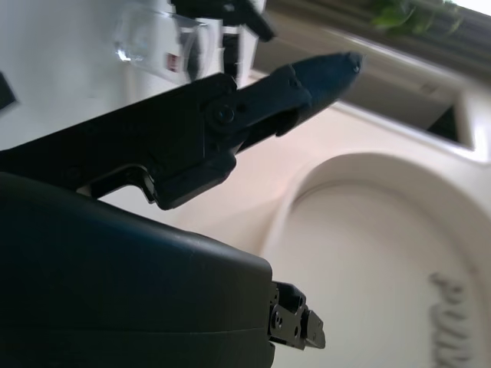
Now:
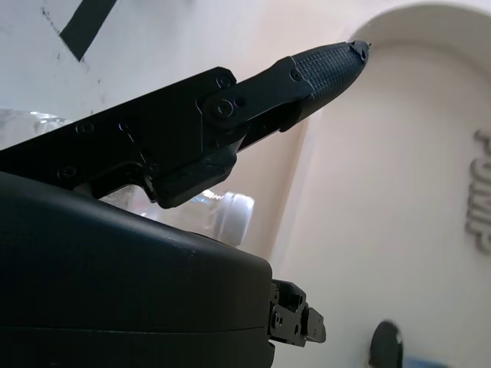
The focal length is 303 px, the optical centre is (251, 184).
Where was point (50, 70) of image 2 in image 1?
out of view
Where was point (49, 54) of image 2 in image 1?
out of view
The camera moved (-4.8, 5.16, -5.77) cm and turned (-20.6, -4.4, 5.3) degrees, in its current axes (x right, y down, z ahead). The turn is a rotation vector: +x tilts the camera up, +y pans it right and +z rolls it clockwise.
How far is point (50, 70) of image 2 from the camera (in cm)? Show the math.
In image 1: out of view, so can't triangulate
Depth by eye ~ 23.7 cm
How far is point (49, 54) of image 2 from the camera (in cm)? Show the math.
In image 1: out of view, so can't triangulate
Depth by eye ~ 23.3 cm
